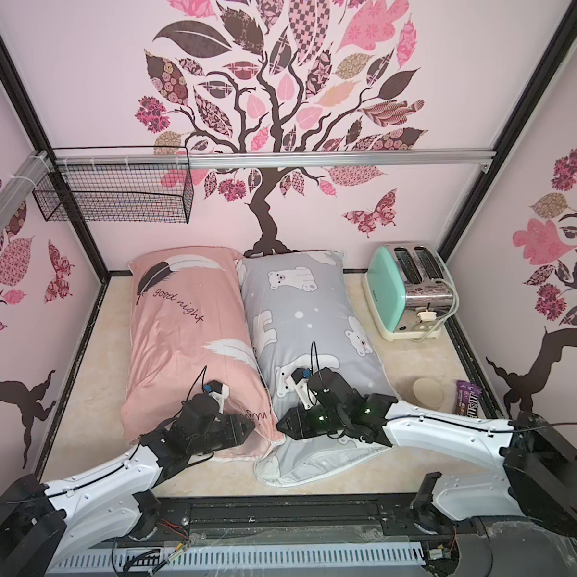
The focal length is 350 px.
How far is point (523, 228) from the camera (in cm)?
87.1
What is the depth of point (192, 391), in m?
0.651
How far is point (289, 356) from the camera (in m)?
0.852
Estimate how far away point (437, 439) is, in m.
0.521
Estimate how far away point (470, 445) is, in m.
0.480
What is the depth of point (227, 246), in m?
1.207
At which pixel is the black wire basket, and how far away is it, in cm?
(141, 186), 98.0 cm
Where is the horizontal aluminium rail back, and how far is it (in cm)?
(128, 159), 92.7 cm
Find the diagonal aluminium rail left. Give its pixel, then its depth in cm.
(35, 169), 84.6 cm
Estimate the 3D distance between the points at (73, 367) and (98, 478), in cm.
64.7
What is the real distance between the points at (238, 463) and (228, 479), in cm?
4.0
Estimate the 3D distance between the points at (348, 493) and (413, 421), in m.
0.340
